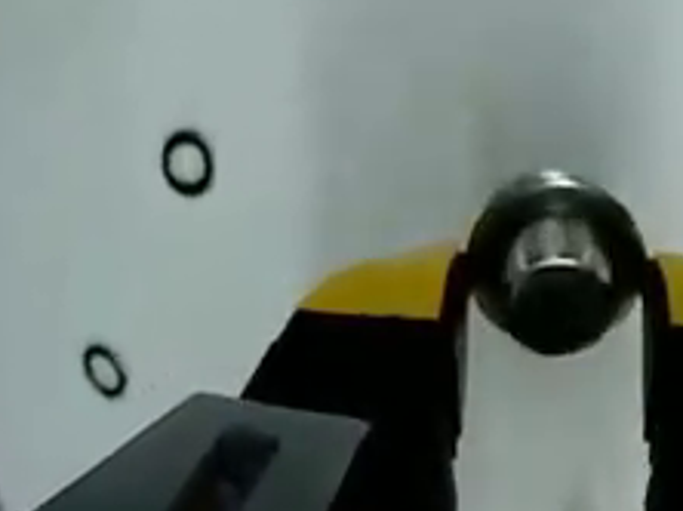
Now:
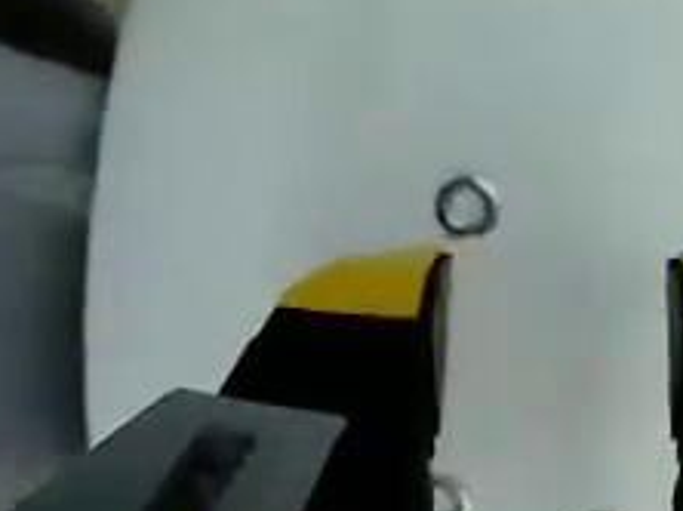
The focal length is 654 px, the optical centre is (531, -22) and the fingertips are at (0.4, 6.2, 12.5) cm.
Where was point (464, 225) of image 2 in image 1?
[195, 181]
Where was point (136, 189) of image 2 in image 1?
out of view
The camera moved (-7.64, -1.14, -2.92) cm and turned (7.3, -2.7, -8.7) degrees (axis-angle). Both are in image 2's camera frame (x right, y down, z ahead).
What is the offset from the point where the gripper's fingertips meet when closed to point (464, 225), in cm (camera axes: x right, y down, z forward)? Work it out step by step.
Match in image 1: (195, 181)
Lens distortion: too large to triangulate
Estimated depth ~ 18.7 cm
Right of the camera ~ -2.0 cm
Down from the camera ~ 7.5 cm
From the fingertips = (right, down, depth) - fingertips = (-2.0, 7.5, 18.7) - (0.4, 6.2, 12.5) = (-2.4, 1.3, 6.2) cm
Between the fingers? no
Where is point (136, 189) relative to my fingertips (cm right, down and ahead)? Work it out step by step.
Match in image 1: out of view, so can't triangulate
Estimated depth ~ 18.9 cm
Right of the camera ~ -13.7 cm
Down from the camera ~ 7.3 cm
From the fingertips = (right, down, depth) - fingertips = (-13.7, 7.3, 18.9) - (0.4, 6.2, 12.5) = (-14.1, 1.1, 6.4) cm
Between the fingers? no
